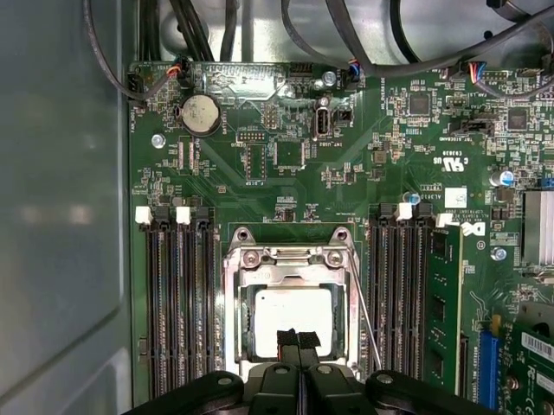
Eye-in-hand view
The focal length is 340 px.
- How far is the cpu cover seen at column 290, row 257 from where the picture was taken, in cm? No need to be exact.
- 19 cm.
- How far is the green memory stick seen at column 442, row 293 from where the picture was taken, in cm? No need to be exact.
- 18 cm.
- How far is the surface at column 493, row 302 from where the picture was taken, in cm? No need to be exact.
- 20 cm.
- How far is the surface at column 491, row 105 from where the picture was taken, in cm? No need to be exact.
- 20 cm.
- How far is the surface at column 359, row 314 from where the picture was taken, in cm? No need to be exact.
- 20 cm.
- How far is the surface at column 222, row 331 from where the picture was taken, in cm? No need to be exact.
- 19 cm.
